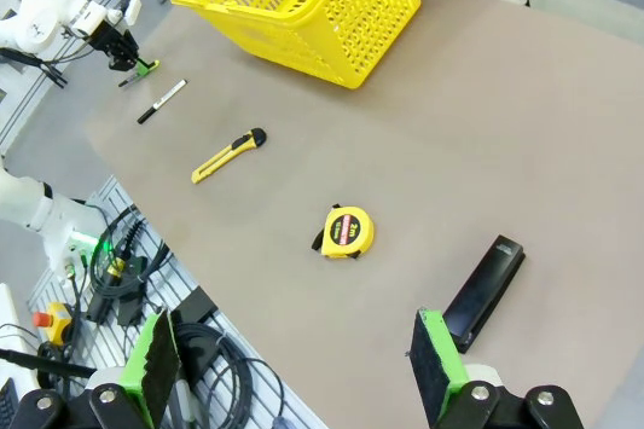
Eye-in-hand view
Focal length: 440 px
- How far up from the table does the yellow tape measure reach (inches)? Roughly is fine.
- 1 inch.
